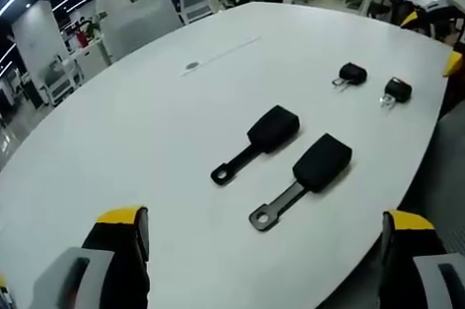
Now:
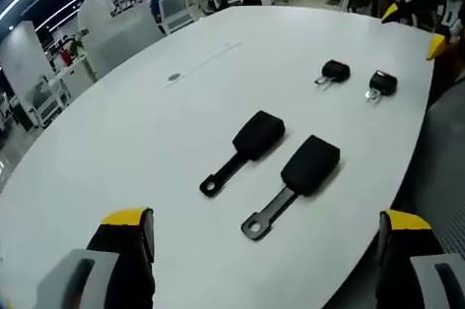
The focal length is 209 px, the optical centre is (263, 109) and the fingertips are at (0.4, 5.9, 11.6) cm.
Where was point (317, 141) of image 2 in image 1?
[331, 139]
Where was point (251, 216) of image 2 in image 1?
[260, 207]
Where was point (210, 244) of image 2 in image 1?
[216, 232]
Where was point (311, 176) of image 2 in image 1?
[322, 173]
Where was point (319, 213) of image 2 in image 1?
[327, 209]
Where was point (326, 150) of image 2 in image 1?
[339, 149]
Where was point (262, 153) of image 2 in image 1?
[276, 146]
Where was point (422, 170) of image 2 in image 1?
[430, 177]
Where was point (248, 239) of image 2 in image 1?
[255, 230]
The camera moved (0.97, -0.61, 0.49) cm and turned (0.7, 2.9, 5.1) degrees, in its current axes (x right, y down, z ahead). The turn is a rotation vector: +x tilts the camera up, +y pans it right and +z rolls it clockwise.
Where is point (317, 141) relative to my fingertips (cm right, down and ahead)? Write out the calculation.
Same point in image 1: (331, 139)
Lens distortion: small
Without the rotation = (331, 139) rotated by (-0.7, -2.9, -5.1) degrees = (322, 136)
Parallax in x = 322 - 317 = 5 px, too small to triangulate
Depth: about 27.1 cm
Right of the camera: about 7.3 cm
Down from the camera: about 4.2 cm
Offset = (right, down, depth) - fingertips = (7.3, 4.2, 27.1) - (0.4, 5.9, 11.6) = (6.9, -1.7, 15.5) cm
Between the fingers? no
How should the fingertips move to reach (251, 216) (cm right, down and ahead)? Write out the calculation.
Same point in image 1: (260, 207)
Lens distortion: too large to triangulate
Depth: about 23.6 cm
Right of the camera: about -1.4 cm
Down from the camera: about 13.2 cm
Offset = (right, down, depth) - fingertips = (-1.4, 13.2, 23.6) - (0.4, 5.9, 11.6) = (-1.8, 7.3, 12.0) cm
Between the fingers? no
